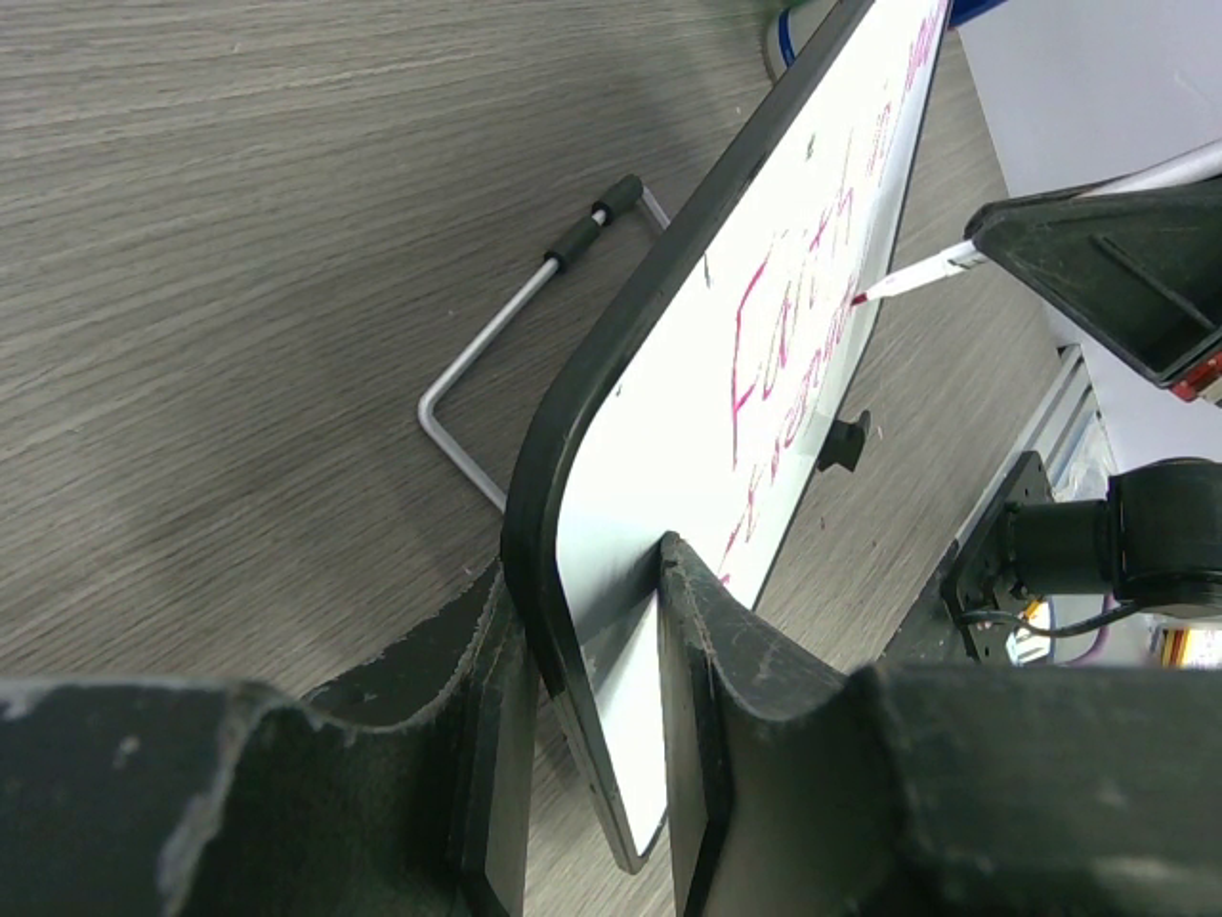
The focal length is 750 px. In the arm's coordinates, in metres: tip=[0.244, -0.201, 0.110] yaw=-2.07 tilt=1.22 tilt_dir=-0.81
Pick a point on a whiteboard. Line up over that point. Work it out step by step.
Whiteboard: at (684, 419)
Where the gripper would land: (385, 581)
Error right in the picture: about 0.000 m
Error up in the picture: about 0.021 m
Picture right, in the arm's axes = (cos(yaw), sin(yaw)) = (cos(-2.07), sin(-2.07)) = (-0.479, -0.878)
Picture up, in the arm's axes = (-sin(yaw), cos(yaw)) = (0.878, -0.479)
Move = error right * picture right + error up * picture up = 0.000 * (-0.479, -0.878) + 0.021 * (0.878, -0.479) = (0.018, -0.010) m
New position = tip + move = (0.244, -0.201) + (0.018, -0.010) = (0.262, -0.211) m
Length of the move = sqrt(0.018^2 + (-0.010)^2) = 0.021 m
Lined up before moving (within 0.02 m)? 0.021 >= 0.02, so no
